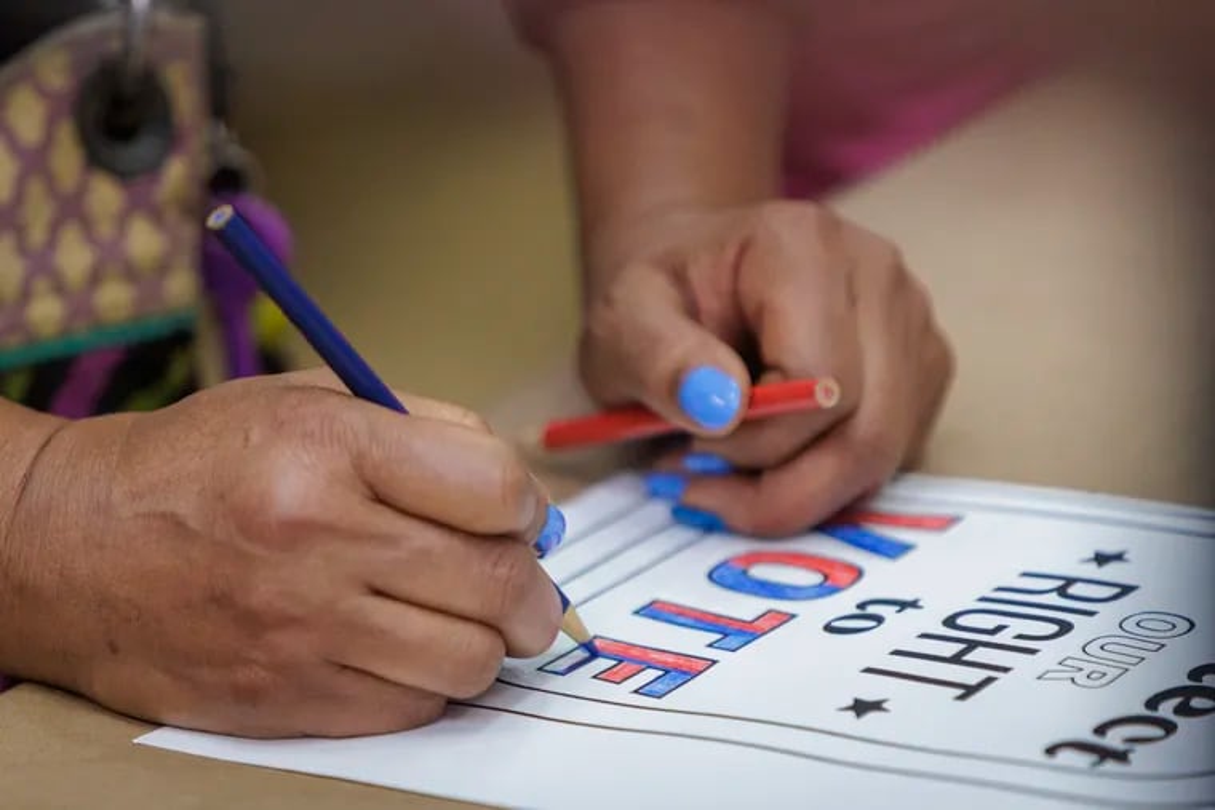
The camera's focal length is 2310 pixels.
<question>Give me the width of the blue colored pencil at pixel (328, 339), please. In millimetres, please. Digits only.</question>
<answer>6</answer>
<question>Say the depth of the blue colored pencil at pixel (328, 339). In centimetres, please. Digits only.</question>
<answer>48.9</answer>
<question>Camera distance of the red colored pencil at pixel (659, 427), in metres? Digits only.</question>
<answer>0.616</answer>
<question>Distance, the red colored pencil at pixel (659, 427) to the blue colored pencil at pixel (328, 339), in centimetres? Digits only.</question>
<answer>14.8</answer>
